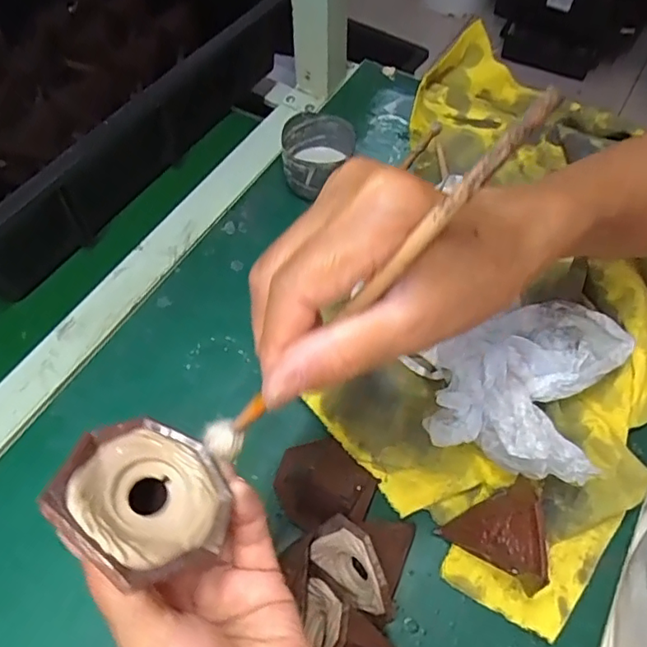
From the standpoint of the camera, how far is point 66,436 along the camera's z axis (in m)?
0.40

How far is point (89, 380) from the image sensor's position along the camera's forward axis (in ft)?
1.40

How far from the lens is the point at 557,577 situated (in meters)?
0.34

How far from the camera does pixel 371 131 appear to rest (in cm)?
57.4

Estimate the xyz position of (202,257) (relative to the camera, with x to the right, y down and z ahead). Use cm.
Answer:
(-10.7, -5.9, 49.0)

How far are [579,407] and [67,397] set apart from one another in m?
0.37

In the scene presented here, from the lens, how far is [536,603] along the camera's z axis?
1.109 feet

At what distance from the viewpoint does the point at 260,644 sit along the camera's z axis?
220mm

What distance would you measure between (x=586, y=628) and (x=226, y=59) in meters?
0.60

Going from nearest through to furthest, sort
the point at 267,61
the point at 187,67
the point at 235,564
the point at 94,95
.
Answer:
1. the point at 235,564
2. the point at 187,67
3. the point at 94,95
4. the point at 267,61

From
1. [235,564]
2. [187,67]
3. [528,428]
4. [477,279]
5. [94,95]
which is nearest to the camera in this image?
[477,279]

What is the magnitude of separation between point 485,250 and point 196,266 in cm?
33.4

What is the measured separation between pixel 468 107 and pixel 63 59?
44.8cm

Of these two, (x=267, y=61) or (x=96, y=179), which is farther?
(x=267, y=61)

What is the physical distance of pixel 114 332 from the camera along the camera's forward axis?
447mm

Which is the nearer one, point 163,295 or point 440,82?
point 163,295

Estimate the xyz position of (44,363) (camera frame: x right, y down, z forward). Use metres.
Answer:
(-0.217, 0.031, 0.431)

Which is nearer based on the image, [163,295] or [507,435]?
[507,435]

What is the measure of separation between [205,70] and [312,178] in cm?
18.1

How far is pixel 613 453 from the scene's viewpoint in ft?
1.15

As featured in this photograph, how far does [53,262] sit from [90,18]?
0.34m

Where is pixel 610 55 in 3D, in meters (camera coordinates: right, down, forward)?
(0.974, -0.910, 1.881)

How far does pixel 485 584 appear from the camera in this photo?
0.35 meters
